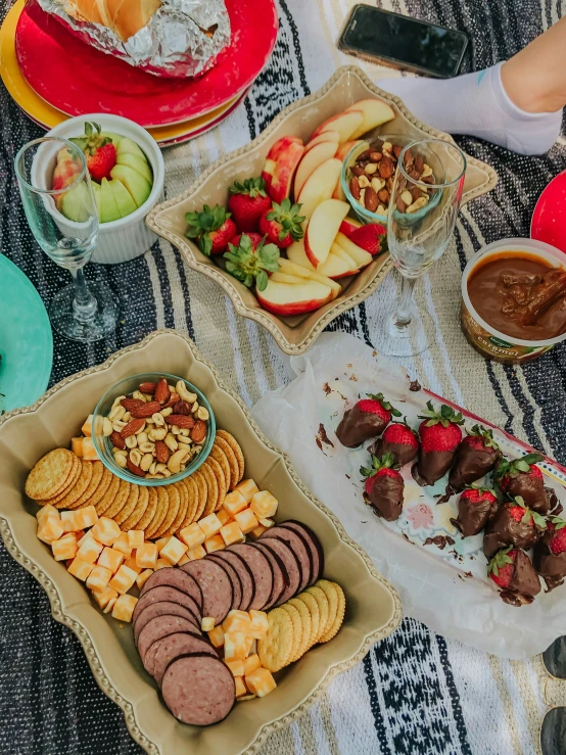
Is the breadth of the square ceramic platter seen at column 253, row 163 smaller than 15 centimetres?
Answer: no
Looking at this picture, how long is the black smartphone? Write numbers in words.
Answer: thirteen centimetres
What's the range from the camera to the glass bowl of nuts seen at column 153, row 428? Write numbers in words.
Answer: one hundred two centimetres
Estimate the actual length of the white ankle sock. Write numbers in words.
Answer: twenty centimetres
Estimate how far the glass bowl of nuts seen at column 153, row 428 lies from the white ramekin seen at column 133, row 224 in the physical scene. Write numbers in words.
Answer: twenty centimetres
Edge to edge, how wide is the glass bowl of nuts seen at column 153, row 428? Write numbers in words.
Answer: eleven centimetres
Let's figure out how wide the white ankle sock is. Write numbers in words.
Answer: eight centimetres
